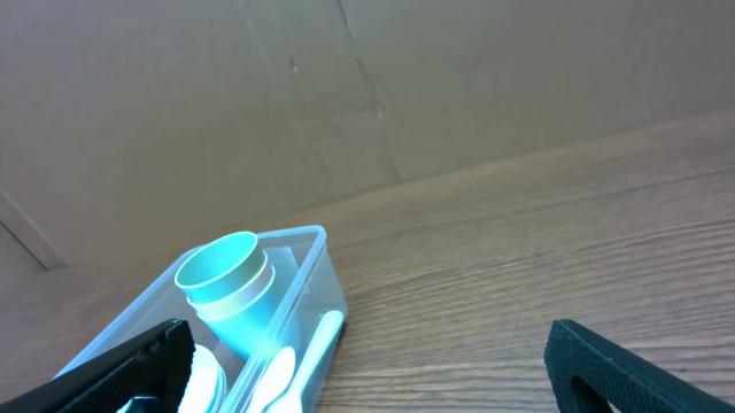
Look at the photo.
[INFO] the container at [294, 246] horizontal side vs hand: left
[INFO] tool tip to the container at [294, 246] along axis: 253 mm
